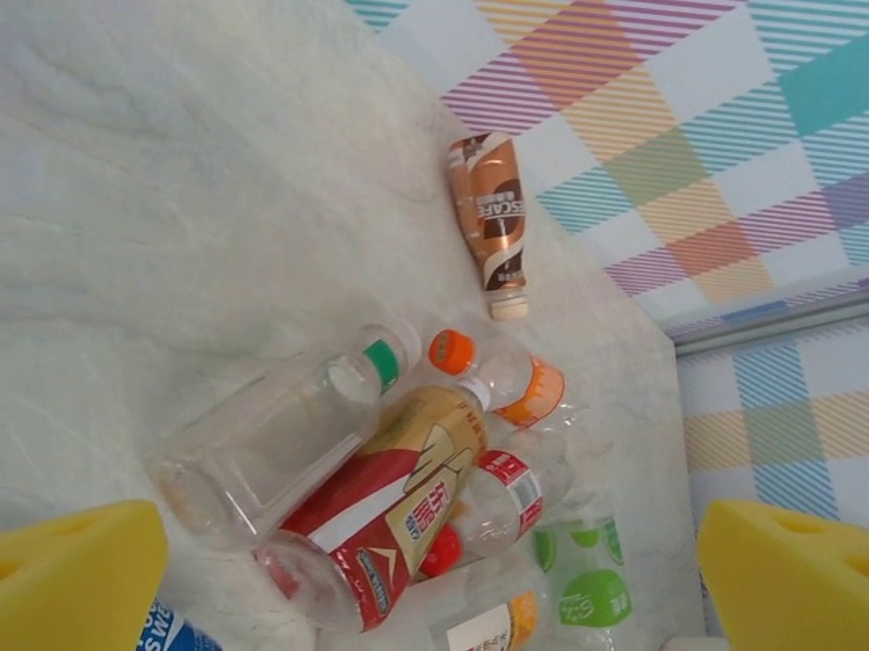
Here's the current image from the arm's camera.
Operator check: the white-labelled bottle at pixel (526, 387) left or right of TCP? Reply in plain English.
The side of the gripper that the white-labelled bottle at pixel (526, 387) is on is the right.

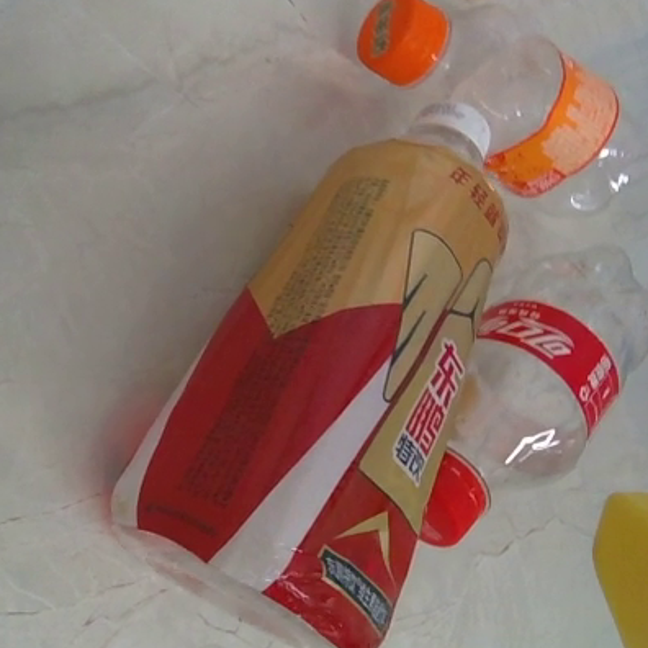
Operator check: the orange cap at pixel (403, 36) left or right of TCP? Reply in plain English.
The side of the gripper that the orange cap at pixel (403, 36) is on is the right.

